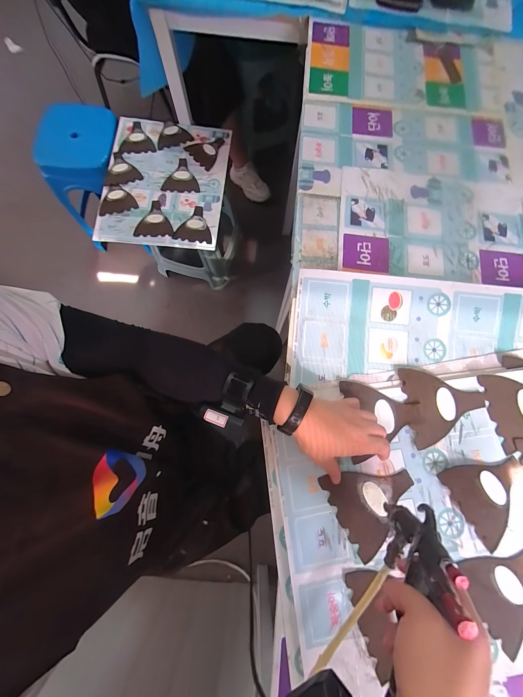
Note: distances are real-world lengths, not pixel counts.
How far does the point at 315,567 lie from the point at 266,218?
4.825ft

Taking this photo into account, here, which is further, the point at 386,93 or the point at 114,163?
the point at 114,163

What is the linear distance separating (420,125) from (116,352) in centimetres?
70.1

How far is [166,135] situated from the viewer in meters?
0.927

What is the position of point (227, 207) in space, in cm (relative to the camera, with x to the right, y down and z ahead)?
(-16.6, -68.6, 123.5)

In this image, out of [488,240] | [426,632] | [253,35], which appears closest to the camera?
[426,632]

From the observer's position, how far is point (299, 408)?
0.317 meters

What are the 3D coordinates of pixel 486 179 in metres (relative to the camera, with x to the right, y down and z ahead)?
(0.440, -0.331, 0.496)

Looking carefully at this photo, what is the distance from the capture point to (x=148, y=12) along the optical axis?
0.793 metres

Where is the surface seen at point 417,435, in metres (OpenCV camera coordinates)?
(0.239, 0.132, 0.389)

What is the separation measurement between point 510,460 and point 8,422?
0.615 meters

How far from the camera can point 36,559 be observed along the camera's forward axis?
193 millimetres

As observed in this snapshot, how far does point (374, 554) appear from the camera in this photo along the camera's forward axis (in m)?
0.361

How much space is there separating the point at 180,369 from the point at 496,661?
1.831 ft

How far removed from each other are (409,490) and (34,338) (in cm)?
50.8

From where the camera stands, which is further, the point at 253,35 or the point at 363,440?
the point at 253,35

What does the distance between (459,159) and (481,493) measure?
605 mm

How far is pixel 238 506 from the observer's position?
0.554 meters

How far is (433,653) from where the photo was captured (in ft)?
0.627

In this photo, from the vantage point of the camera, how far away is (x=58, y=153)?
89.5 cm

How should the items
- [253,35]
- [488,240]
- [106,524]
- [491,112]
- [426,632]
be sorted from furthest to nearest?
1. [253,35]
2. [491,112]
3. [488,240]
4. [106,524]
5. [426,632]

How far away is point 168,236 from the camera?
82.2 cm

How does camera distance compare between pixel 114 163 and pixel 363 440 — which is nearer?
pixel 363 440
